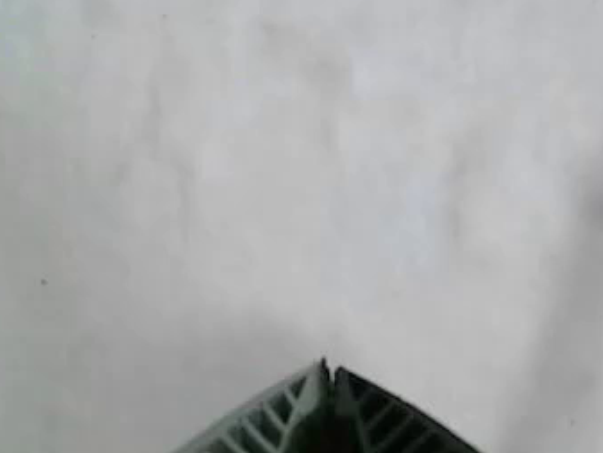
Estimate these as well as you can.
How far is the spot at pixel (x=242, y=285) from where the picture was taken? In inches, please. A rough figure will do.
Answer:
6 in
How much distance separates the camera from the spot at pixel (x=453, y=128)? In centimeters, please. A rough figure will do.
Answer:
15 cm
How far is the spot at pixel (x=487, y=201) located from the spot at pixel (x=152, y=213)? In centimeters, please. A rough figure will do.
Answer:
7 cm
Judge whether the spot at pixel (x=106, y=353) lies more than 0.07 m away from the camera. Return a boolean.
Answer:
true
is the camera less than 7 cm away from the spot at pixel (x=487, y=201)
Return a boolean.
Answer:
false
